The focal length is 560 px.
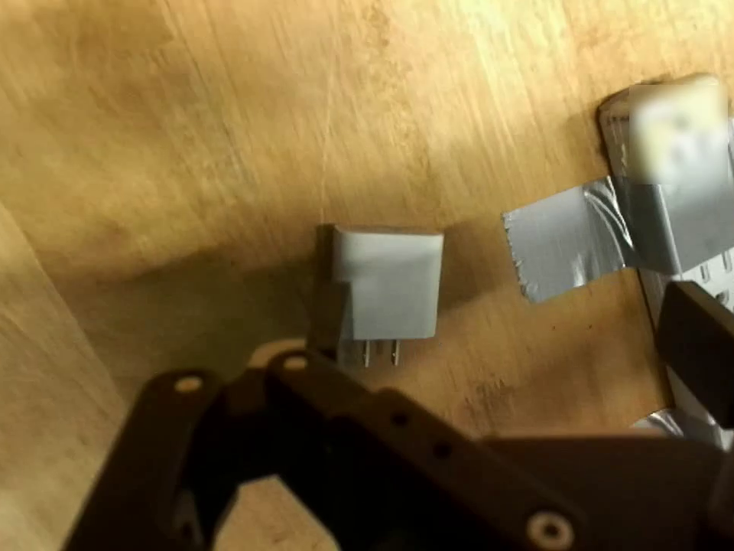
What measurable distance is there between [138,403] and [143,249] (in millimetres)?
134

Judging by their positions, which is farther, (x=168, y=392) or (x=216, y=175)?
(x=216, y=175)

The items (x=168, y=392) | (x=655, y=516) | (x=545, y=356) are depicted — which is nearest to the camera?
(x=655, y=516)

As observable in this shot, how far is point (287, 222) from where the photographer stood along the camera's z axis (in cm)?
23.2

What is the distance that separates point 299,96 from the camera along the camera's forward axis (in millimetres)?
224

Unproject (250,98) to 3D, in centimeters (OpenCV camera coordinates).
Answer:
(-4.4, -6.8, 22.0)

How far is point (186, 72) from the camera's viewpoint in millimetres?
215

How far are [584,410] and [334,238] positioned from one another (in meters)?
0.165

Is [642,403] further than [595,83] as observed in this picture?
Yes

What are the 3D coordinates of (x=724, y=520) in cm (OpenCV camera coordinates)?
(4.4, 3.0, 6.5)

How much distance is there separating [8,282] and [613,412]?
28.1 cm

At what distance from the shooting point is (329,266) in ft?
0.785

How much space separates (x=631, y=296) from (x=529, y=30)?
0.139 meters

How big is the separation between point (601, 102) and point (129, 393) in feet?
0.779

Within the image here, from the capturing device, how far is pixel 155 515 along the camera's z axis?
0.259 feet

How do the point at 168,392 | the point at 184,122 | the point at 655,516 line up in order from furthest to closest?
the point at 184,122 → the point at 168,392 → the point at 655,516

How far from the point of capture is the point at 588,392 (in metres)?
0.283

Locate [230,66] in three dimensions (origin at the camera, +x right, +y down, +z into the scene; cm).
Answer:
(-5.1, -7.9, 21.7)

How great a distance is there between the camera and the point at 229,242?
230 mm

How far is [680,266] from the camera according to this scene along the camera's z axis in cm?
24.4

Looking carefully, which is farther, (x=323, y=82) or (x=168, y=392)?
(x=323, y=82)

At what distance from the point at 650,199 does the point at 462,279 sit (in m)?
0.089

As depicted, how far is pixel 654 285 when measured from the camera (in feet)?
0.859
